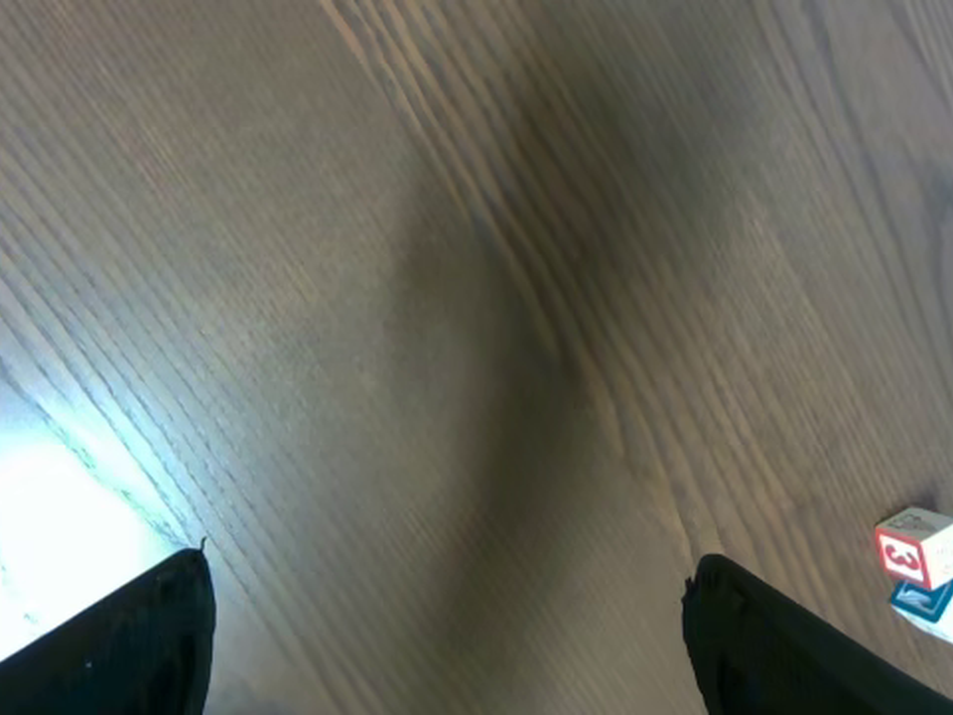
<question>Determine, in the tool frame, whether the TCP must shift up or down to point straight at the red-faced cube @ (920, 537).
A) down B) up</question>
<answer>A) down</answer>
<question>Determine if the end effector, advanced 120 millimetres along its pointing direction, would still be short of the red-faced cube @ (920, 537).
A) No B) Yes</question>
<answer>B) Yes</answer>
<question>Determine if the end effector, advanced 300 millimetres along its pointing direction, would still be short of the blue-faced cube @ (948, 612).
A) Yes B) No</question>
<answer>B) No</answer>
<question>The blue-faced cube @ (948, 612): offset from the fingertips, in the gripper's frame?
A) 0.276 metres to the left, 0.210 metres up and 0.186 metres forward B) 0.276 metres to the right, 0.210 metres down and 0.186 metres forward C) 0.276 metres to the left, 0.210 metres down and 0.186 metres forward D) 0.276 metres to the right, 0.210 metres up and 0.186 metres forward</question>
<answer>B) 0.276 metres to the right, 0.210 metres down and 0.186 metres forward</answer>
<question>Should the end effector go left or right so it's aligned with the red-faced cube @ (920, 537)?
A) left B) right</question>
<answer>B) right</answer>
